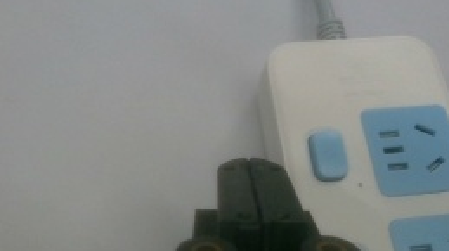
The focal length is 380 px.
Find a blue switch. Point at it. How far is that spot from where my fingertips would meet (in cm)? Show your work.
Where the fingertips would meet: pixel (243, 193), depth ≈ 11.2 cm
Blue switch: pixel (326, 154), depth ≈ 13.5 cm
Forward = object depth - fingertip depth = 13.5 - 11.2 = 2.3 cm
Right of the fingertips ≈ 3.2 cm
Down from the fingertips ≈ -1.2 cm
Distance = √(forward² + right² + down²) = √(2.3² + 3.2² + (-1.2)²) = 4.1 cm
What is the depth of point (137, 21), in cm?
18.5
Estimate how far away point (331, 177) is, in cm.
13.2
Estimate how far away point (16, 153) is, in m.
0.16
